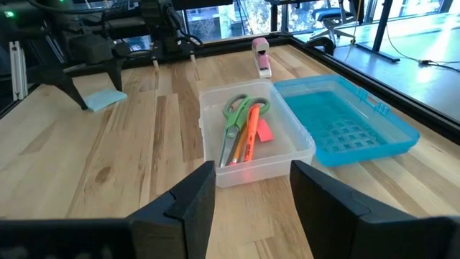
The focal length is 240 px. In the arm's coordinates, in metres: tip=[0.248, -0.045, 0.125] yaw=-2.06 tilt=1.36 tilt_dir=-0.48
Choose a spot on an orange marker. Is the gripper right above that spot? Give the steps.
Orange marker: at (250, 133)
Going straight down, the gripper lands: below the image
Gap right in the image: about 0.006 m
Gap up in the image: about 0.200 m
Image right, in the arm's axes = (cos(yaw), sin(yaw)) = (cos(-2.06), sin(-2.06)) = (-0.470, -0.883)
Image up, in the arm's axes = (-sin(yaw), cos(yaw)) = (0.883, -0.470)
Move = gap right * image right + gap up * image up = 0.006 * (-0.470, -0.883) + 0.200 * (0.883, -0.470) = (0.174, -0.099) m
New position = tip + move = (0.248, -0.045) + (0.174, -0.099) = (0.422, -0.144) m
Distance to move = sqrt(0.174^2 + (-0.099)^2) = 0.200 m
Lined up (within 0.02 m)? 0.200 >= 0.02, so no
